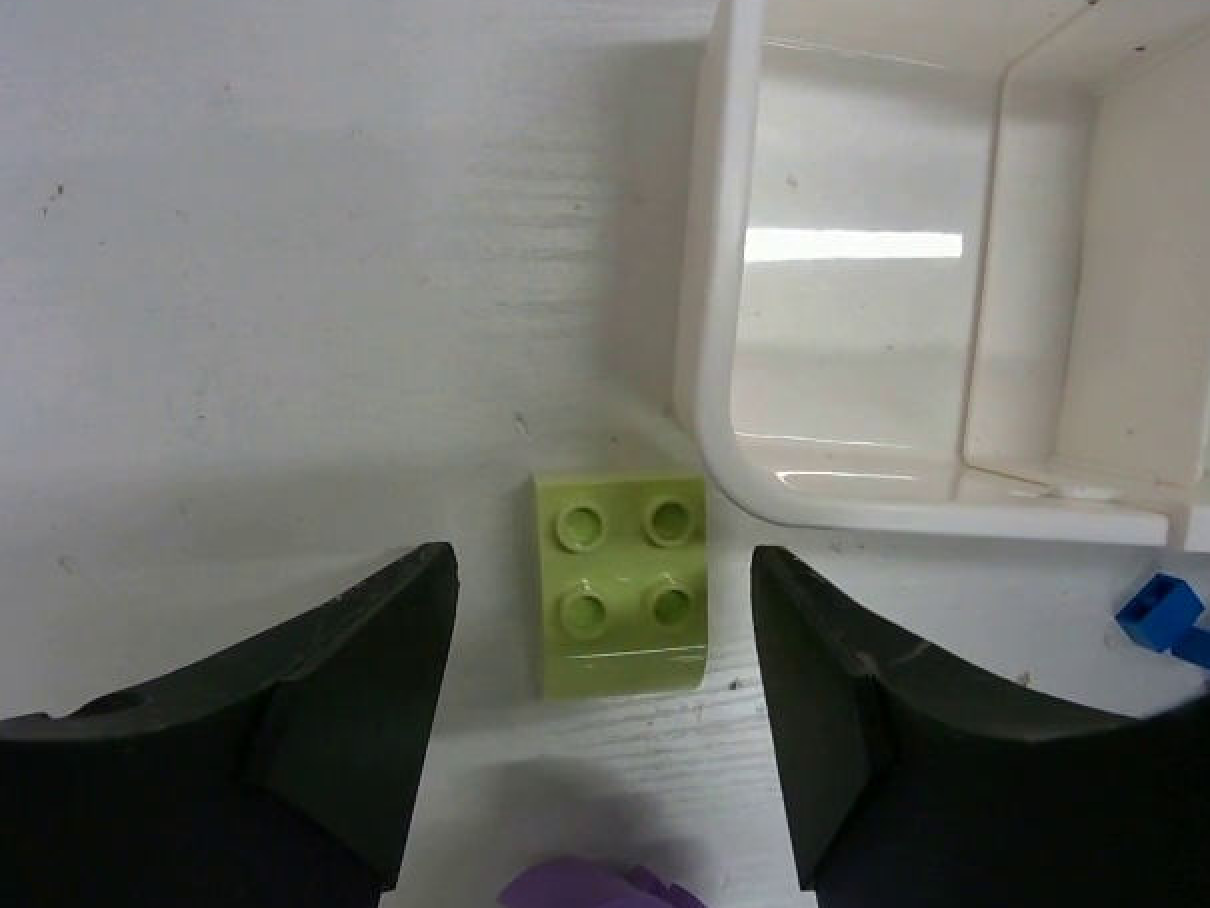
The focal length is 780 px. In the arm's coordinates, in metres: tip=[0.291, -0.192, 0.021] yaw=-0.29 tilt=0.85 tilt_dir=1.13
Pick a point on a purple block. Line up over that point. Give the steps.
Purple block: at (601, 907)
Where the gripper would land: (613, 562)
Gap right in the picture ≈ -0.004 m
Gap up in the picture ≈ -0.059 m
Picture right, in the arm's axes = (cos(yaw), sin(yaw)) = (cos(-0.29), sin(-0.29)) = (0.958, -0.286)
Picture up, in the arm's axes = (-sin(yaw), cos(yaw)) = (0.286, 0.958)
Move = gap right × picture right + gap up × picture up = -0.004 × (0.958, -0.286) + (-0.059) × (0.286, 0.958) = (-0.021, -0.055) m
Goal = tip + move = (0.291, -0.192) + (-0.021, -0.055) = (0.270, -0.247) m
Distance to move = √((-0.021)² + (-0.055)²) = 0.059 m
Lined up before moving (within 0.02 m)? 0.059 ≥ 0.02, so no
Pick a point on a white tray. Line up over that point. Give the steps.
White tray: at (705, 287)
Where the gripper would land: (613, 562)
Gap right in the picture ≈ 0.007 m
Gap up in the picture ≈ 0.045 m
Picture right, in the arm's axes = (cos(yaw), sin(yaw)) = (cos(-0.29), sin(-0.29)) = (0.958, -0.286)
Picture up, in the arm's axes = (-sin(yaw), cos(yaw)) = (0.286, 0.958)
Move = gap right × picture right + gap up × picture up = 0.007 × (0.958, -0.286) + 0.045 × (0.286, 0.958) = (0.020, 0.041) m
Goal = tip + move = (0.291, -0.192) + (0.020, 0.041) = (0.311, -0.151) m
Distance to move = √(0.020² + 0.041²) = 0.046 m
Lined up before moving (within 0.02 m)? 0.046 ≥ 0.02, so no
